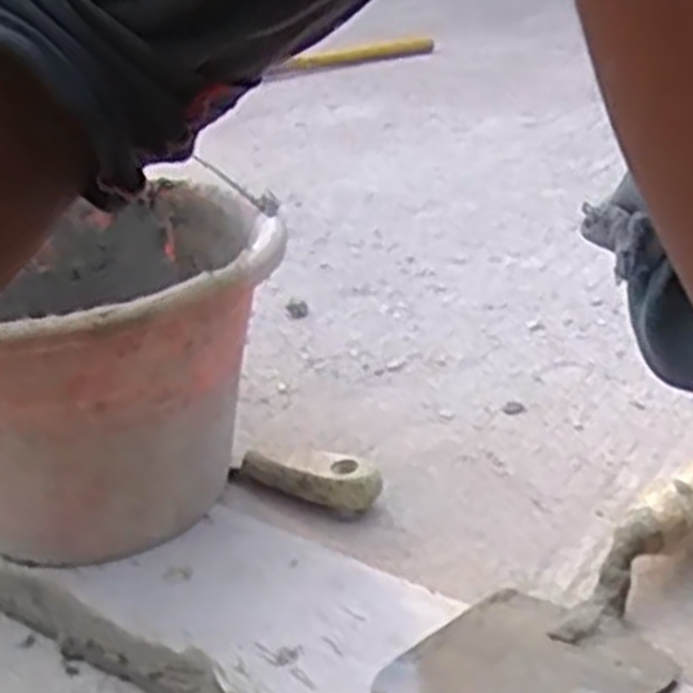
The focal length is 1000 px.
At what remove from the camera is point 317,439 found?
652 millimetres

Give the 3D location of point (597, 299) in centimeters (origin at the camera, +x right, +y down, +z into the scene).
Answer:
(20.4, -3.8, 82.9)

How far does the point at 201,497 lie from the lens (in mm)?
568

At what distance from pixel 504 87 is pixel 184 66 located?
4.789 ft

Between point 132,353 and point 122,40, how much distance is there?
0.213 meters

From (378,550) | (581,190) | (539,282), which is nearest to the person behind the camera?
(378,550)

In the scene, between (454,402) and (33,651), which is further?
(454,402)

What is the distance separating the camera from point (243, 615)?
0.495 meters

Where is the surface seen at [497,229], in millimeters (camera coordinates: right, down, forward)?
(148, -115, 989)

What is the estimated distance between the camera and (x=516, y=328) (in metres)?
0.794

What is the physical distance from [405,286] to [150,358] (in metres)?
0.427

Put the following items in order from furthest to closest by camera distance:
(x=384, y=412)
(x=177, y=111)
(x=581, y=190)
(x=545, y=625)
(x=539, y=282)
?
(x=581, y=190) → (x=539, y=282) → (x=384, y=412) → (x=545, y=625) → (x=177, y=111)

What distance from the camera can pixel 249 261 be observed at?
0.502 metres

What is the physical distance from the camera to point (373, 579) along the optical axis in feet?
1.718

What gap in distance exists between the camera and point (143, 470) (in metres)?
0.515

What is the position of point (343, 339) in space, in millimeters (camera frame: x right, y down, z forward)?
(-2, -6, 789)

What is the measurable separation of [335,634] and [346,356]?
0.307 meters

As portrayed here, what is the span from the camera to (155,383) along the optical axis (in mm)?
491

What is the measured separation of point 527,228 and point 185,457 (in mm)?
555

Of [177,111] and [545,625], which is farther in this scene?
[545,625]

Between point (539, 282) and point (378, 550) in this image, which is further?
point (539, 282)

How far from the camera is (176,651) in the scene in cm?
47.2

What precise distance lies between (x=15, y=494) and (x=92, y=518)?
41mm
